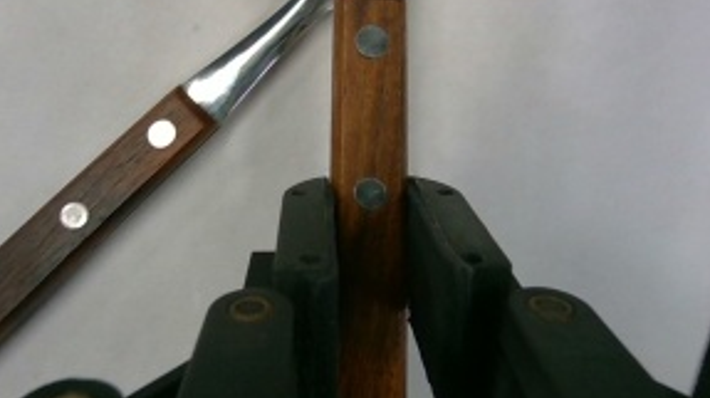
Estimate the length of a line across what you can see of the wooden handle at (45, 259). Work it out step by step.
Actual size ≈ 1.4 cm
Edge pixels: (19, 231), (62, 278)
Size in the image = √((62 - 19)² + (278 - 231)²) = 64 px
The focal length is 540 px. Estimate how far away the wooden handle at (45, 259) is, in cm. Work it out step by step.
Distance from the camera = focal length · actual size / size in the image = 540 · 1.4 / 64 = 11.8 cm
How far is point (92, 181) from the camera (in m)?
0.120
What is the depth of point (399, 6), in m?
0.085
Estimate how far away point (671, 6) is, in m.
0.131
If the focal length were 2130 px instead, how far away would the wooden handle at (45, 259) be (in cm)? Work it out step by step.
Distance from the camera = focal length · actual size / size in the image = 2130 · 1.4 / 64 = 46.6 cm
